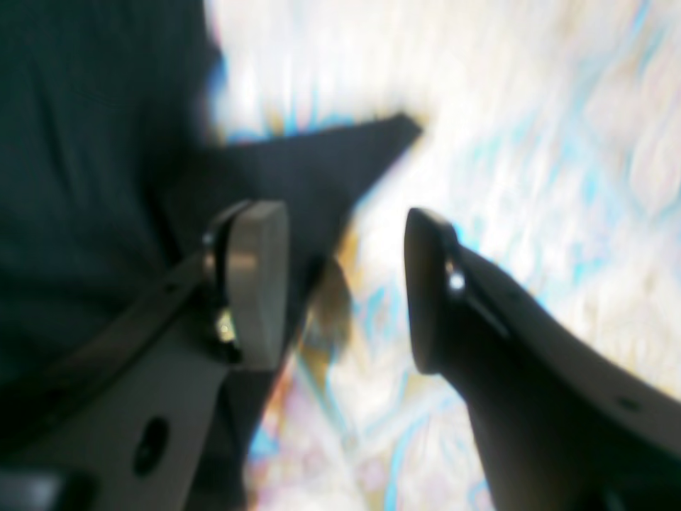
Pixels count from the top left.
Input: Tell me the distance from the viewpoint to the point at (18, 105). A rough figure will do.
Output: 7 inches
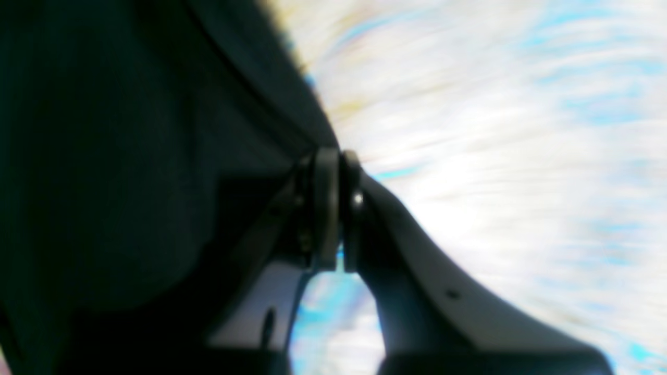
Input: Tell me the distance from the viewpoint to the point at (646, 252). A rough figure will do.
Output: 7 inches
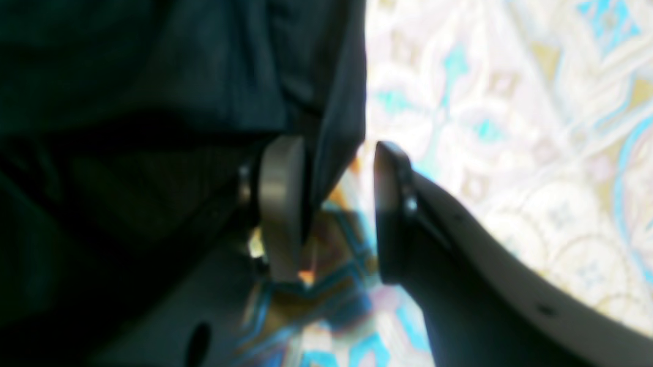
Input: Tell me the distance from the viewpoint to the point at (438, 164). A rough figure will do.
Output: 5 inches
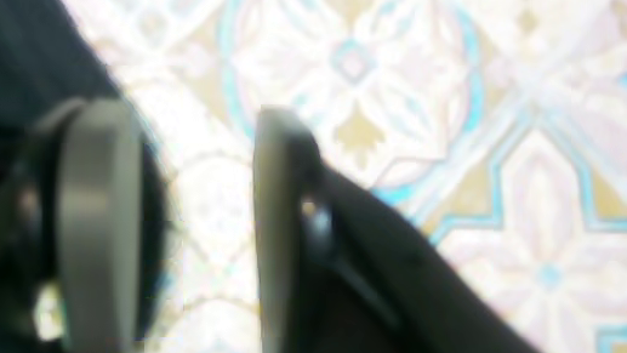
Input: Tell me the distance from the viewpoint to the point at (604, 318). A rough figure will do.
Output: 9 inches
